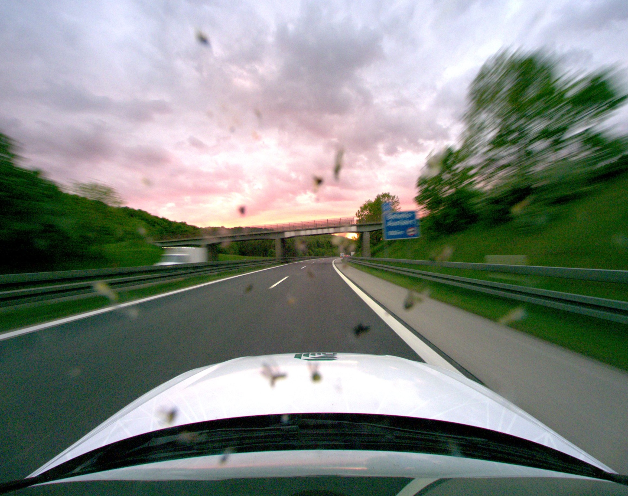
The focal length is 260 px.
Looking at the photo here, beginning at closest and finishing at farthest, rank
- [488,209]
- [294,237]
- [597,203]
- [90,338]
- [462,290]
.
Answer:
[90,338] → [462,290] → [597,203] → [488,209] → [294,237]

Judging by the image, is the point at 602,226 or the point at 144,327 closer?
the point at 144,327

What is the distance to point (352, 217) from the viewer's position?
44656mm

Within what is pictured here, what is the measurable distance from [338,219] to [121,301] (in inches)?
1509

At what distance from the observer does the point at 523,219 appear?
534 inches

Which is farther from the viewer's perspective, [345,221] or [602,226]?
[345,221]

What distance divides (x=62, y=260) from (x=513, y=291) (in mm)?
37598

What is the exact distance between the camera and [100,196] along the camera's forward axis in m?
29.1

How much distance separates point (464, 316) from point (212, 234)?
158 feet

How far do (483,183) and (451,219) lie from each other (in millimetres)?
4509

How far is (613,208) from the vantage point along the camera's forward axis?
1057 centimetres

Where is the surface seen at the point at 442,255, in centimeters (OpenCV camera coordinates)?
(896, 53, 1832)

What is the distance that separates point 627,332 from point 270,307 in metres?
7.09

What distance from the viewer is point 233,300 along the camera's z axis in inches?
357

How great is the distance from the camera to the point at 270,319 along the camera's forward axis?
6.29 meters

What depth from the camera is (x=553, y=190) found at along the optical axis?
14892mm

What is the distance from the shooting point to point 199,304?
8338 mm

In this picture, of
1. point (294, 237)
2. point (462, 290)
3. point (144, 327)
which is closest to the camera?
point (144, 327)

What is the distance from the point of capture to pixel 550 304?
15.8ft

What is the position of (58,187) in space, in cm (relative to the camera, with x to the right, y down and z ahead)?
(-2350, -549, 2411)

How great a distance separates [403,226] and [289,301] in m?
13.2

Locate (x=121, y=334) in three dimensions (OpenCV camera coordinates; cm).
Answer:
(-384, 170, 518)
